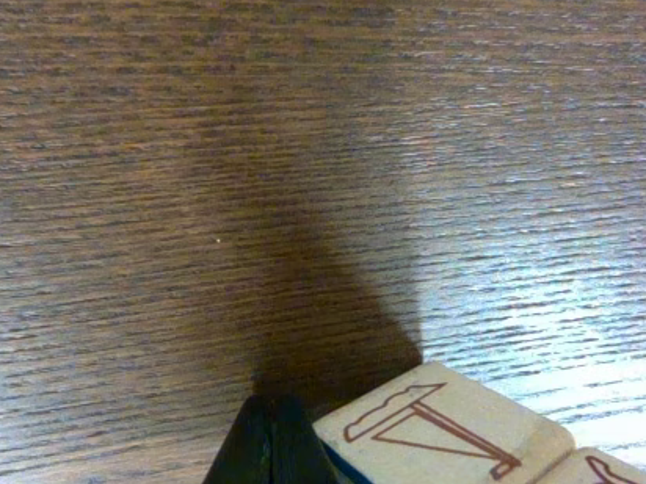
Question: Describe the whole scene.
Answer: A dark brown wood-grain surface fills most of the view, with a bright reflection on the right and a shadow near the middle. At the bottom right is a cream, block-like item with brown line drawings on it. A dark pointed shape, likely part of the gripper, pokes in at the bottom edge.

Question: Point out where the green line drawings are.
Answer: The drawings are brown, not green; they're at the bottom right.

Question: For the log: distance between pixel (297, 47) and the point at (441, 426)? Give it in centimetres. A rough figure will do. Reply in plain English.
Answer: I get 6 cm.

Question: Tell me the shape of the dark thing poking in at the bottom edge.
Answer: It is roughly triangular, narrowing towards the top.

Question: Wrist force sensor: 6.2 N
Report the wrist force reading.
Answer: The wrist force sensor reads 6.2 N.

